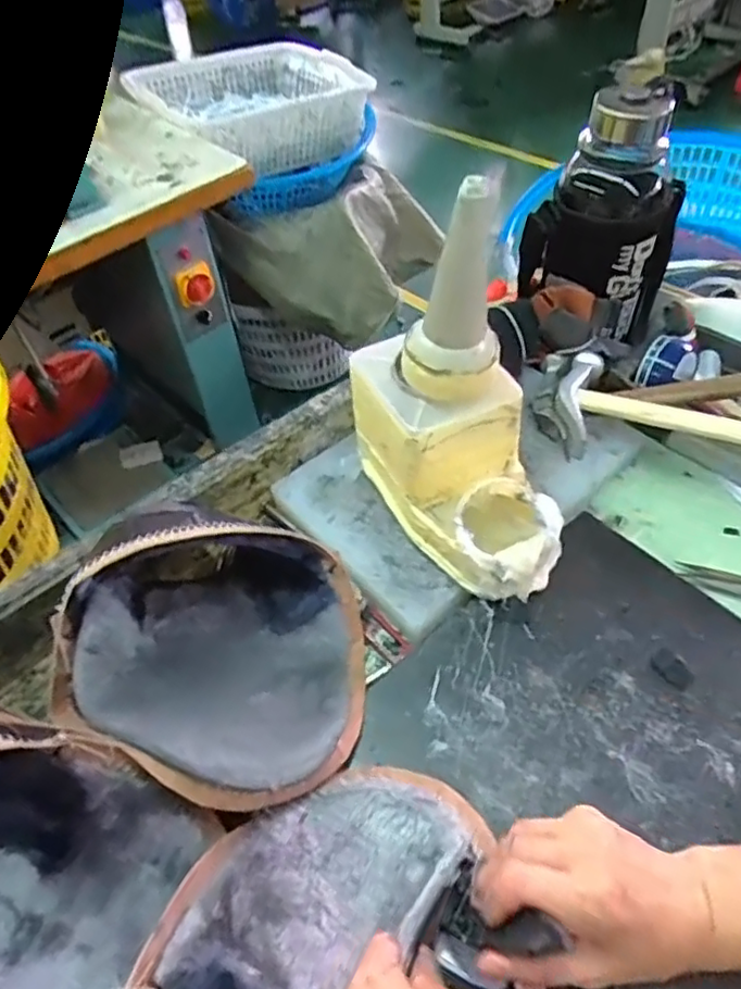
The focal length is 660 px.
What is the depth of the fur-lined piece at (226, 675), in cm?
47.8
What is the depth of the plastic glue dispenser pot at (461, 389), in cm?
48.7
